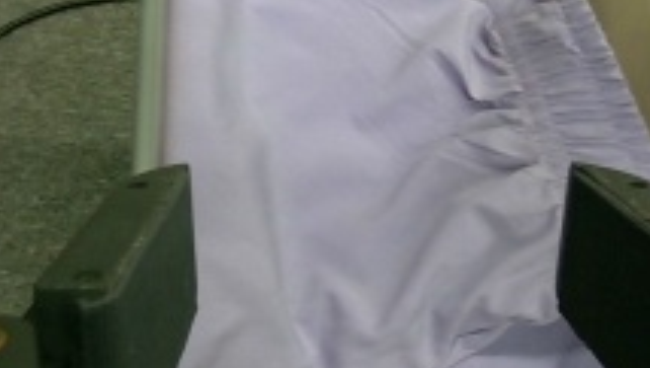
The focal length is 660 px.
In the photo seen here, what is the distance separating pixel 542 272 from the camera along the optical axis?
0.22 m

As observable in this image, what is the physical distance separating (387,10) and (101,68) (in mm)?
809

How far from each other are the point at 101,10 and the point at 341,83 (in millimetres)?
876

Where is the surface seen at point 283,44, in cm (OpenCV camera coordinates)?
(-1.6, -5.5, 25.7)

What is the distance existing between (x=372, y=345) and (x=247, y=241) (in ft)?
0.17

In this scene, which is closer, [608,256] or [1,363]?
[1,363]

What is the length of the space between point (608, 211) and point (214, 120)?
15.2 centimetres

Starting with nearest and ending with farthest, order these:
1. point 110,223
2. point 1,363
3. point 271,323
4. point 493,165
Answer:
point 1,363 < point 110,223 < point 271,323 < point 493,165

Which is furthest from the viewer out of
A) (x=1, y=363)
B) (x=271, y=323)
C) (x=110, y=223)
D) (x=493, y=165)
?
(x=493, y=165)

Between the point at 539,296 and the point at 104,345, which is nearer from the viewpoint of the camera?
the point at 104,345

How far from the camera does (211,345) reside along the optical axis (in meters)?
0.20

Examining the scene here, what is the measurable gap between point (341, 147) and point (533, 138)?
2.79 inches

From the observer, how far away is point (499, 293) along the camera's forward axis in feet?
0.72

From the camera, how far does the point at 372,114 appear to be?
0.26 metres

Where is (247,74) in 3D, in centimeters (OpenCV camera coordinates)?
(-2.9, -4.1, 24.5)

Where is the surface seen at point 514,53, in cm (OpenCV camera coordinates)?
(7.7, -5.3, 26.4)

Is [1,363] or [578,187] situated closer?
[1,363]

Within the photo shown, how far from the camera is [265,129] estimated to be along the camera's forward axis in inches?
9.50

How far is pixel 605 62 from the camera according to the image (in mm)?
242

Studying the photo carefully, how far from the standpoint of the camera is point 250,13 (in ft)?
0.84

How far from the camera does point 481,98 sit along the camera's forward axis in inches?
10.40

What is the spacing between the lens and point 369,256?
23.1cm

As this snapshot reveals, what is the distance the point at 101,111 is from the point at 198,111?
31.50 inches
